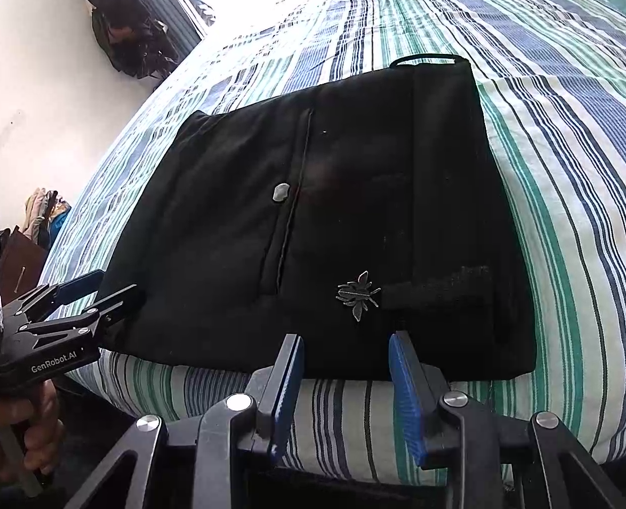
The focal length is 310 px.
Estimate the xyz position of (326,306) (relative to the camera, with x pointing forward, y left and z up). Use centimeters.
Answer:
(13.0, -0.5, -2.2)

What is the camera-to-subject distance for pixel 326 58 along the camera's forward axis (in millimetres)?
400

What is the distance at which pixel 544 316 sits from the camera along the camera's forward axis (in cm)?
11.6

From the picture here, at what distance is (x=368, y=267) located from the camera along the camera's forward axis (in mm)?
126

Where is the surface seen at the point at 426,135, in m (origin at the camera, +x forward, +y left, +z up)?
(0.132, -0.053, 0.057)

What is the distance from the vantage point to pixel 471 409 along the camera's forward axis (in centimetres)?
6.3

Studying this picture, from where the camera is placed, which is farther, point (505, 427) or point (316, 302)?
point (316, 302)

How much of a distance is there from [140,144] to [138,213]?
1.406ft

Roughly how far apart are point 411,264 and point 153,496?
0.374 ft

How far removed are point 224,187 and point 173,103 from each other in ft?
1.967

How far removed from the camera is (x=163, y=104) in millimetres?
686

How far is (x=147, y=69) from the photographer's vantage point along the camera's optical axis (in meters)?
1.888

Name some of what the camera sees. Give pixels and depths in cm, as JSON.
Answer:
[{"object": "metal insect charm", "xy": [358, 295], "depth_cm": 12.4}]

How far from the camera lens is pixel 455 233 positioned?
113 mm

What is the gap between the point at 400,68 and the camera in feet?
0.523

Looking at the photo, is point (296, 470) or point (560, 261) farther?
point (296, 470)

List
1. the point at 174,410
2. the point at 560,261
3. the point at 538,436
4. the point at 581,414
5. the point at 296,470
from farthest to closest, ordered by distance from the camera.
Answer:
the point at 174,410, the point at 296,470, the point at 560,261, the point at 581,414, the point at 538,436

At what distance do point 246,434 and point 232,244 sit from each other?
12.1cm
